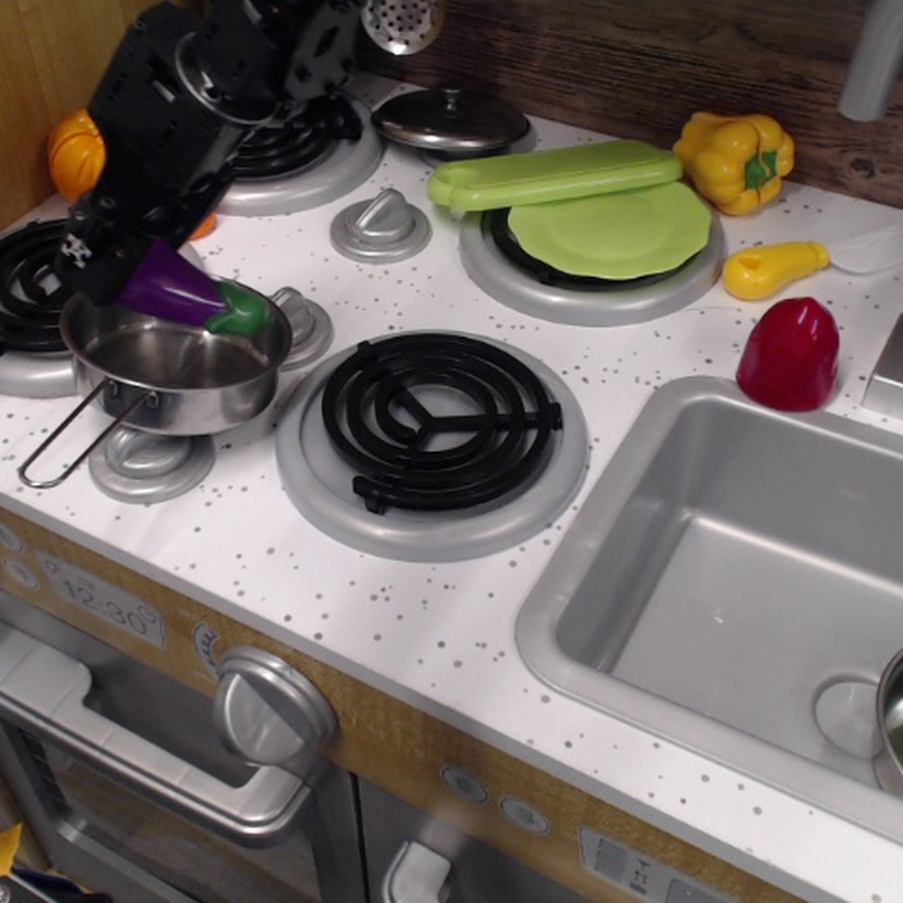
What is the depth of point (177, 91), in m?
0.398
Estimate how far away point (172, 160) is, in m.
0.417
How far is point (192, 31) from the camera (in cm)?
40.2
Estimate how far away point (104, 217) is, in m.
0.398
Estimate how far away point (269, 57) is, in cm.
37.5
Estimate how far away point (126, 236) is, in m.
0.418
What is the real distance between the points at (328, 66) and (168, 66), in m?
0.055
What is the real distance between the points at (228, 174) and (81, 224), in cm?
6.9
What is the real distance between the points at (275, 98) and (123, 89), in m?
0.055
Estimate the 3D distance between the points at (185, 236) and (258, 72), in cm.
12.4
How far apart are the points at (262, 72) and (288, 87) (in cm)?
1.1
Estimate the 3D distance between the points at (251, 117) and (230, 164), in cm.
7.3
